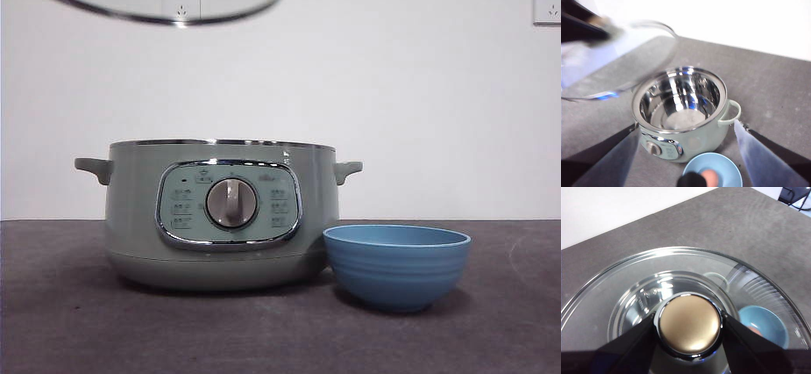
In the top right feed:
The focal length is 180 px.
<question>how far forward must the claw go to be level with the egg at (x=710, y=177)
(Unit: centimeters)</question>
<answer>16.9 centimeters</answer>
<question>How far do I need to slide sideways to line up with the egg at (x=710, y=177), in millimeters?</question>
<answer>right: 45 millimeters</answer>
